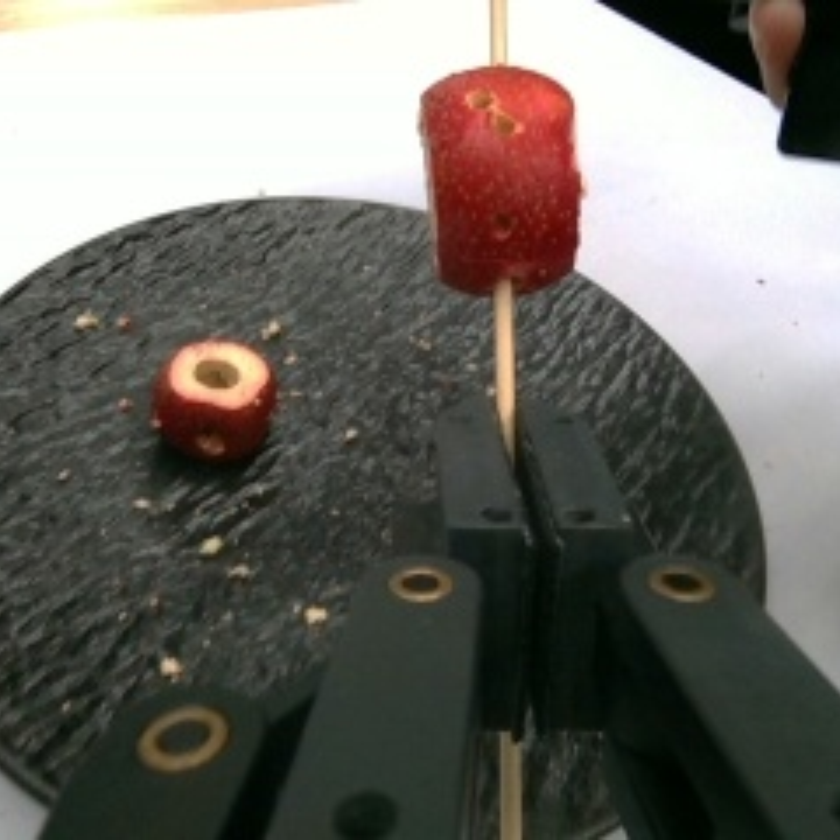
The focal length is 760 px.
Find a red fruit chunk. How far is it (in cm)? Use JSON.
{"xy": [498, 110], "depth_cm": 8.3}
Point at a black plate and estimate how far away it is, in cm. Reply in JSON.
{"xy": [61, 586], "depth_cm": 15.8}
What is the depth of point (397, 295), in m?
0.247
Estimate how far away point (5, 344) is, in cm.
19.2
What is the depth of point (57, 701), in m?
0.138
